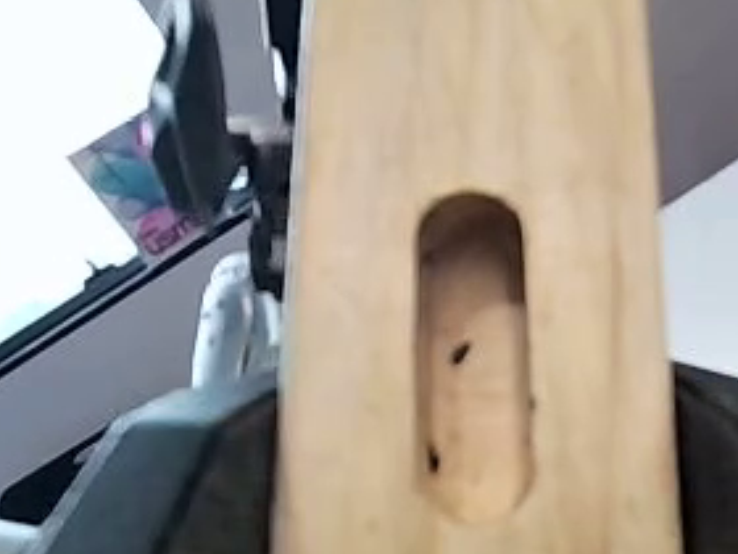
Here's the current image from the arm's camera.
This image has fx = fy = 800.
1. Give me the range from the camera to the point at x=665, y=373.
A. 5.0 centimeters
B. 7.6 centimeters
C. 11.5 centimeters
B
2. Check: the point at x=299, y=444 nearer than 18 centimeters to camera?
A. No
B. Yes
B
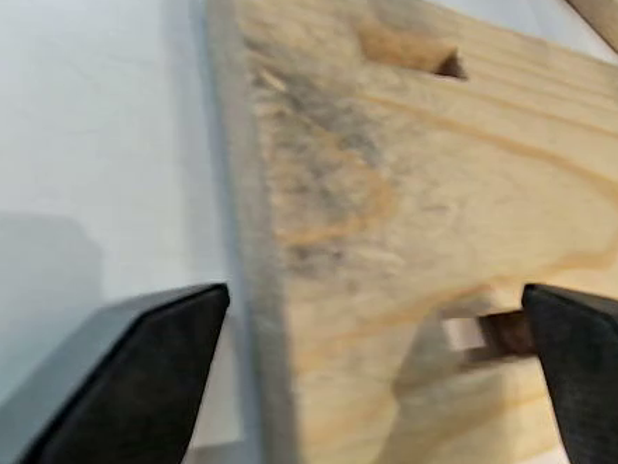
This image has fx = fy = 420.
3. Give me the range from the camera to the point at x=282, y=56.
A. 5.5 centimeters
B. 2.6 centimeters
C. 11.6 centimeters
C
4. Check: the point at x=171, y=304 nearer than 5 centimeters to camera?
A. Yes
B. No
B
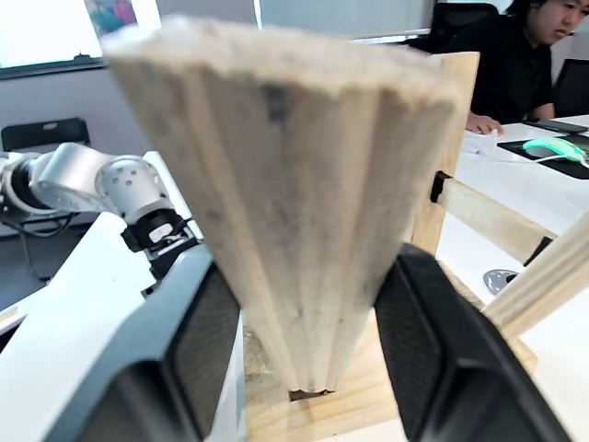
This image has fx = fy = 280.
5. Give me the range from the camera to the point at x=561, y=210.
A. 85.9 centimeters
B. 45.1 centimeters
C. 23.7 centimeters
B
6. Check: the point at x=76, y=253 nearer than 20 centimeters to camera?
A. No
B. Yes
A
